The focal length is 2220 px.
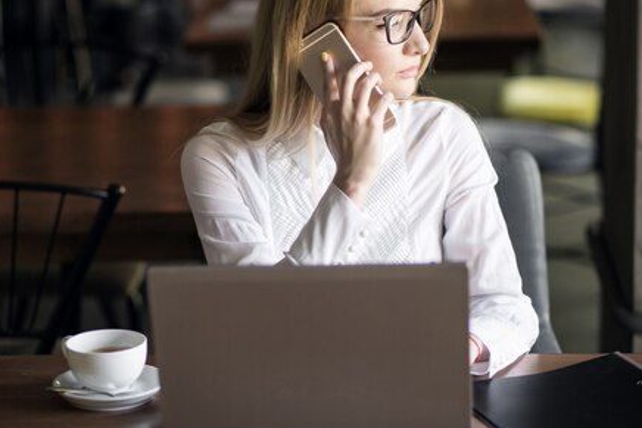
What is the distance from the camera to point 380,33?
3094 millimetres

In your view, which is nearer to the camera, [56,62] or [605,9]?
[605,9]

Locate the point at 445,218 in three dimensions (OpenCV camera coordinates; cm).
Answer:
(18, 1, 329)

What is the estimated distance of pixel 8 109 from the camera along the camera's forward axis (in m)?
5.49

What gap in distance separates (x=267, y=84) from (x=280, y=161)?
12 centimetres

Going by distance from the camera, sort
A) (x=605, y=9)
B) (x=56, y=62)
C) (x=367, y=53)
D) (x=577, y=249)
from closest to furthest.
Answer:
(x=367, y=53)
(x=605, y=9)
(x=577, y=249)
(x=56, y=62)

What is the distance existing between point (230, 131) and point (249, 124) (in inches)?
1.2

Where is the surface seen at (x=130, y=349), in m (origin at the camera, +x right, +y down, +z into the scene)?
(-0.23, 0.17, 2.73)

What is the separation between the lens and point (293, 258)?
2.95 m

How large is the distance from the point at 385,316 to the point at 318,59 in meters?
0.77

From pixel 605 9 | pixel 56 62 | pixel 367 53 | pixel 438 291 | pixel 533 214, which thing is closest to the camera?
pixel 438 291

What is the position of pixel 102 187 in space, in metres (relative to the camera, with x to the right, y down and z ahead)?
(-0.44, -0.05, 4.44)

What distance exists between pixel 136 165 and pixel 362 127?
6.00 ft

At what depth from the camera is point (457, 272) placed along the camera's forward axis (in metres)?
2.19

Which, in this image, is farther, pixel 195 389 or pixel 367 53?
pixel 367 53

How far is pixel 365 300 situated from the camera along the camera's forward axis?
221 centimetres

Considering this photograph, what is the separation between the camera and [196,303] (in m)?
2.24

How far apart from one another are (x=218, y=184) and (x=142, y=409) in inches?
23.9

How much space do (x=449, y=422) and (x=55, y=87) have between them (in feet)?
25.2

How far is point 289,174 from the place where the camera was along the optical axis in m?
3.25

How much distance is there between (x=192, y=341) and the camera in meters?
2.28

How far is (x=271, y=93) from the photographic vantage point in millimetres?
3214

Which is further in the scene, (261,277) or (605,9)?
(605,9)
